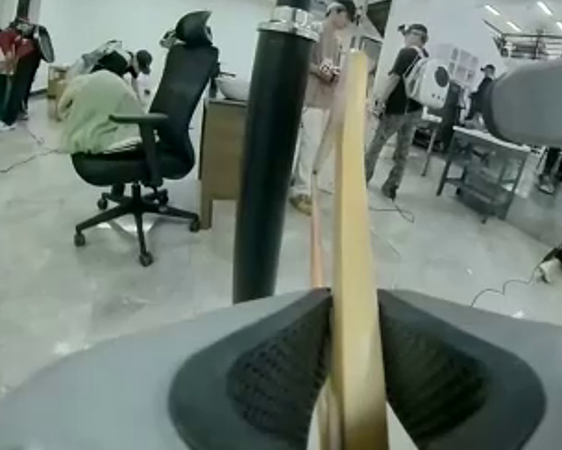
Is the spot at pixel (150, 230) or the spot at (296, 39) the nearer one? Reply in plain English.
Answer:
The spot at (296, 39) is closer to the camera.
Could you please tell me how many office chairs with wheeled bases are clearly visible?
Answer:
One
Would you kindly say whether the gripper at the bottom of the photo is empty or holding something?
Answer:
Holding something
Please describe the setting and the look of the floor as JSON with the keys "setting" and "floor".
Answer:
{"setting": "indoor workspace", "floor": "shiny, light grey"}
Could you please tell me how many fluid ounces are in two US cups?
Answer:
Two US cups equal 16 US fluid ounces.
